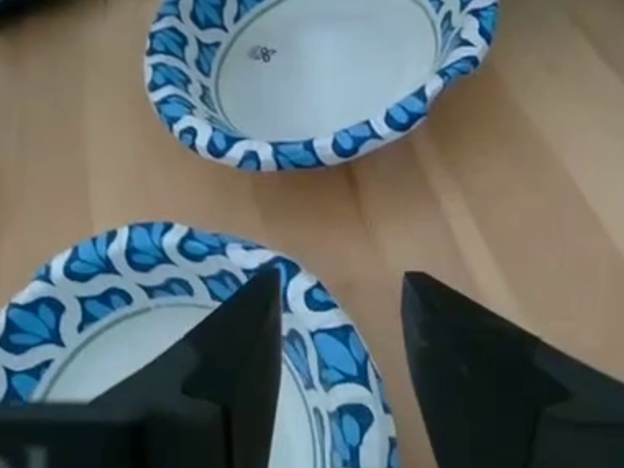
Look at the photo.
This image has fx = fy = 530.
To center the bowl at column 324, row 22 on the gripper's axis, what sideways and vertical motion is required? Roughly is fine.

Move the gripper 1 in right and 2 in up.

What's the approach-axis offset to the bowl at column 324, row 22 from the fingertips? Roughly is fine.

Around 10 in forward.

